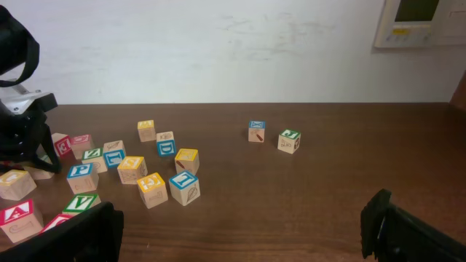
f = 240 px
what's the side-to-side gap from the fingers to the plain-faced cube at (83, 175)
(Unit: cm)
21.3 cm left.
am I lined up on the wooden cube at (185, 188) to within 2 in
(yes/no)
No.
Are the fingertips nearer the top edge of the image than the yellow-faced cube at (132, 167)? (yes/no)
No.
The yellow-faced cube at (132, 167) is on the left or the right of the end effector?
Left.
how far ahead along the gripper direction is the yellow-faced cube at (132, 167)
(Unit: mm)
Roughly 222 mm.
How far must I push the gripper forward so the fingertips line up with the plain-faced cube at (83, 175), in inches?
Roughly 8.1 in.
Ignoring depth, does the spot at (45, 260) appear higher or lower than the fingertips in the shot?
Lower.
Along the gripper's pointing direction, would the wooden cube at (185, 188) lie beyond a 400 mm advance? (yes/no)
No.
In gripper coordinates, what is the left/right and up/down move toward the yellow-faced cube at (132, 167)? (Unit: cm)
14.8 cm left, then 12.5 cm down.
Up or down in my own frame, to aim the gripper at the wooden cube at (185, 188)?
Down.
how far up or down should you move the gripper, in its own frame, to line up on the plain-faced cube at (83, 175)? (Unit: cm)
12.8 cm down.
